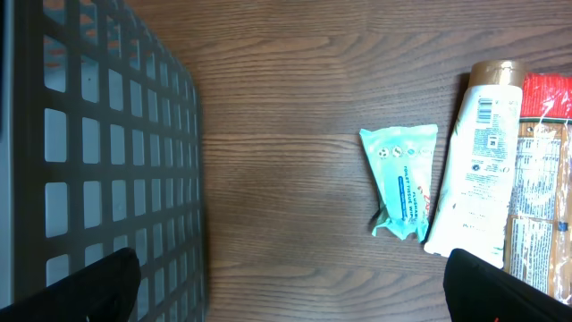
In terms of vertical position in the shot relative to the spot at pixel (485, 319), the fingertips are further up.
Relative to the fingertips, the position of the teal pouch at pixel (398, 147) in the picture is higher.
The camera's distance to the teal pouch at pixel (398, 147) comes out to 320 millimeters.
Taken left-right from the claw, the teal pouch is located 123 millimeters to the right.
